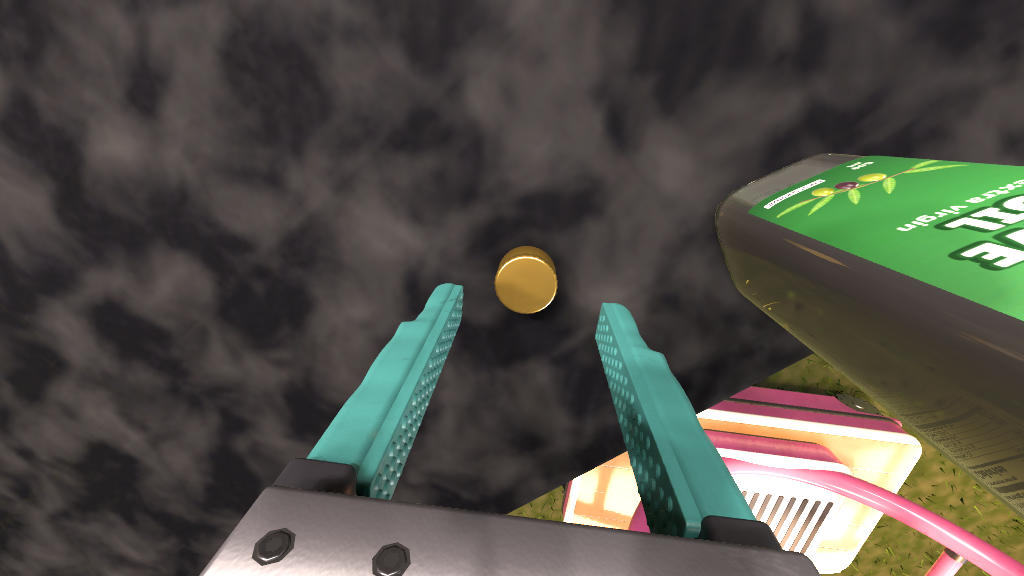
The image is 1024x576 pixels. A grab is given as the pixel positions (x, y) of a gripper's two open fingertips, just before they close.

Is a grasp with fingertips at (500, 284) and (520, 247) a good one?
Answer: No

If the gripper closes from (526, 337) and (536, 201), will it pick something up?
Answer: Yes

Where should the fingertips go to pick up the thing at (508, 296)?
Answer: [[476, 269], [575, 277]]

